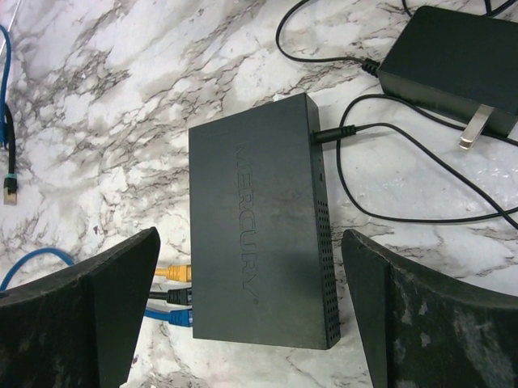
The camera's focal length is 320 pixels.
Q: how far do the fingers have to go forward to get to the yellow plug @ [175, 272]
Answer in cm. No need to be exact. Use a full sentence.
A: The gripper's remaining advance to be level with the yellow plug @ [175, 272] is 3 centimetres.
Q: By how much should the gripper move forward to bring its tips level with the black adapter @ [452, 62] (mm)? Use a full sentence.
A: Depth-wise, along the approach, the black adapter @ [452, 62] lies in front of the fingers by 74 millimetres.
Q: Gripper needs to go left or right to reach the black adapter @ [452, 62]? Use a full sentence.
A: Relative to the end effector, the black adapter @ [452, 62] falls on the right.
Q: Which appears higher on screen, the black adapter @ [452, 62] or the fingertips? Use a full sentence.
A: The black adapter @ [452, 62] is higher in the image.
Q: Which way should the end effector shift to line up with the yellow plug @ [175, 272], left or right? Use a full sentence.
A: Aligning the TCP with the yellow plug @ [175, 272] requires a shift to the left.
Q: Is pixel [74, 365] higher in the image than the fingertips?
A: No.
